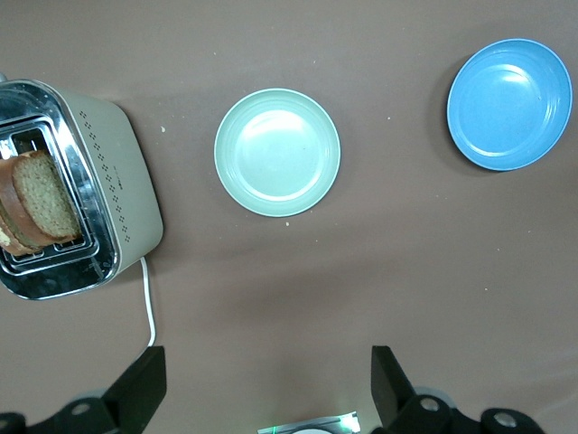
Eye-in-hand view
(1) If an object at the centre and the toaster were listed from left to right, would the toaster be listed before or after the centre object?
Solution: before
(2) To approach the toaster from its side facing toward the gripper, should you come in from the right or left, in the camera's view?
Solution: right
